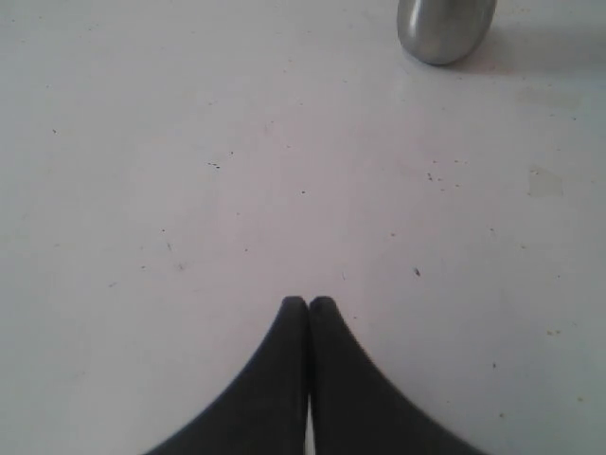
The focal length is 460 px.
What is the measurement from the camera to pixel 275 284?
26.3 cm

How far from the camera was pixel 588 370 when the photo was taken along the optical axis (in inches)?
9.30

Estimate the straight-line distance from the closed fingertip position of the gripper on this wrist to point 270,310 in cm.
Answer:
13.6

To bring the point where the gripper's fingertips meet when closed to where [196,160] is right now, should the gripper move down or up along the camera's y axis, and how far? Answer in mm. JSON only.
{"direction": "up", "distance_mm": 64}

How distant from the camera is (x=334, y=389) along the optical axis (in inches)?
3.00

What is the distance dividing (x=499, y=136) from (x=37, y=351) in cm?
32.5

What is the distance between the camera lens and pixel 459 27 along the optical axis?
36.0 cm

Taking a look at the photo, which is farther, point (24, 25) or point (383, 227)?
point (24, 25)

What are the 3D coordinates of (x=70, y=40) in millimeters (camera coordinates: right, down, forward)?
(-208, -150, 424)

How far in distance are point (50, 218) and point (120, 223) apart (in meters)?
0.044

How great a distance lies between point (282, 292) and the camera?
0.260m

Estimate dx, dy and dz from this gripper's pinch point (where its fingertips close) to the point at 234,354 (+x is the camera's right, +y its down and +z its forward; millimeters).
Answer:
(-35, 43, 116)

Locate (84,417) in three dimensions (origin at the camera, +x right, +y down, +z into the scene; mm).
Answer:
(-99, 96, 215)

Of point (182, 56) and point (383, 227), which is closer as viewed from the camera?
point (383, 227)

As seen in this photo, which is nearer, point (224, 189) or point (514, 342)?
point (514, 342)

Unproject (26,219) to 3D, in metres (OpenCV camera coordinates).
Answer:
(-0.170, 0.008, 0.291)

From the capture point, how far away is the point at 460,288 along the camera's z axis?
0.867 ft

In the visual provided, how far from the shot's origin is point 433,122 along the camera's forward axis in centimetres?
35.6

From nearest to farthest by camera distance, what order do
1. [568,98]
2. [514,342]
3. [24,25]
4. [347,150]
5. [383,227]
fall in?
1. [514,342]
2. [383,227]
3. [347,150]
4. [568,98]
5. [24,25]

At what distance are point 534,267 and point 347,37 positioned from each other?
10.45 inches

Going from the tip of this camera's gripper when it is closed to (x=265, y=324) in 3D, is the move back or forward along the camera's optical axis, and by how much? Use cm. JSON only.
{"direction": "forward", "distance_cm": 12.7}

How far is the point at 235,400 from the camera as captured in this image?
7.3 cm

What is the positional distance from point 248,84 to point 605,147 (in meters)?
0.274

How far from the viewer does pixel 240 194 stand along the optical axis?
0.305 meters

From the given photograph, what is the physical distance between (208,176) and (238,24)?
20.1 cm

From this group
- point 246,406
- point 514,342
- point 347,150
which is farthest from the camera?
point 347,150

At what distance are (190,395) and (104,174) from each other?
0.543ft
